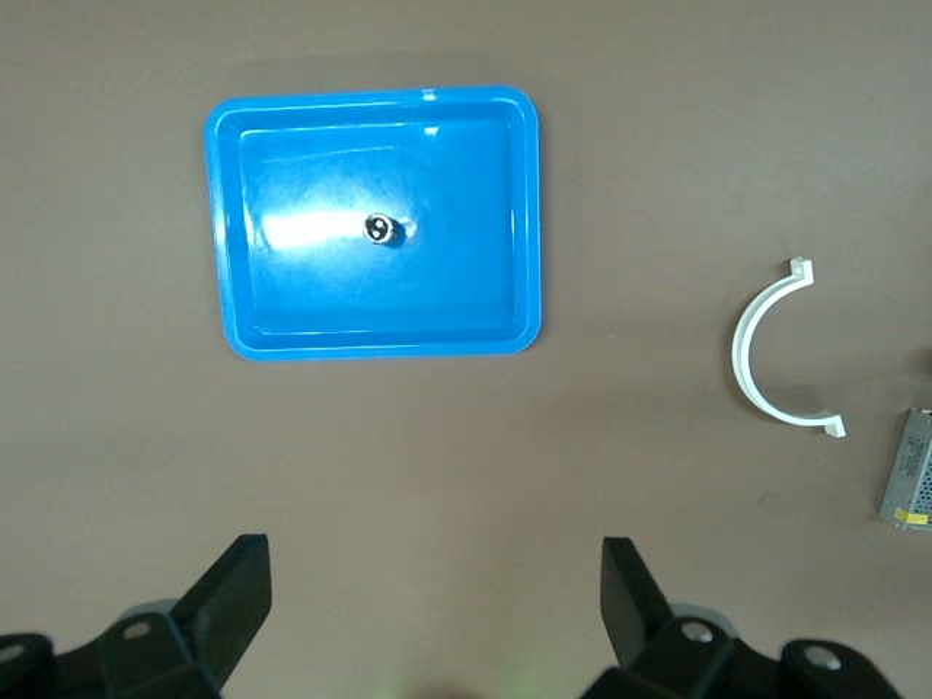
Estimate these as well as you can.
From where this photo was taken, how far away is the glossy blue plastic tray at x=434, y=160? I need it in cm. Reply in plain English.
The distance between the lens and the glossy blue plastic tray at x=434, y=160 is 58.5 cm.
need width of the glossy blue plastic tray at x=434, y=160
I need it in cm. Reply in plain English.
In reality, the glossy blue plastic tray at x=434, y=160 is 33.2 cm wide.
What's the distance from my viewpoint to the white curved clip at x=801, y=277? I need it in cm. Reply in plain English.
From the viewpoint of this photo, the white curved clip at x=801, y=277 is 57.7 cm away.
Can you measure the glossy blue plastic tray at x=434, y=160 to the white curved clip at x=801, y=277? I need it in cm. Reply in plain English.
A string stretched from the glossy blue plastic tray at x=434, y=160 to the white curved clip at x=801, y=277 would measure 39.7 cm.
